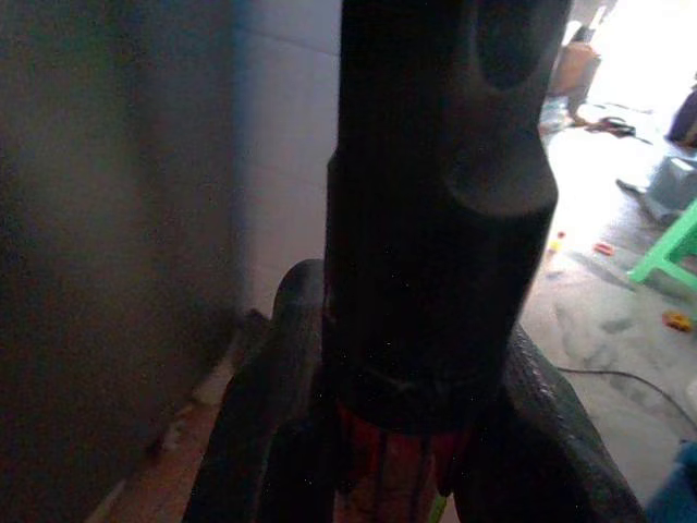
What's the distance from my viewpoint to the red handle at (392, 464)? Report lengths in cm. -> Seen from the camera, the red handle at (392, 464) lies at a depth of 6.5 cm.
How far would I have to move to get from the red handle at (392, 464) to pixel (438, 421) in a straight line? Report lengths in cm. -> Measured in 3D, the distance from the red handle at (392, 464) to pixel (438, 421) is 1.1 cm.
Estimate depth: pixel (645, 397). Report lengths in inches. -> From the viewpoint of this photo, pixel (645, 397) is 45.0 in away.
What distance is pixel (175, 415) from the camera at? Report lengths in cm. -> Pixel (175, 415) sits 86.4 cm from the camera.
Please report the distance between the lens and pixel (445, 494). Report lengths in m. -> Measured from the camera, pixel (445, 494) is 0.070 m away.
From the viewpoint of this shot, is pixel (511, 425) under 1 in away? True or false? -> false
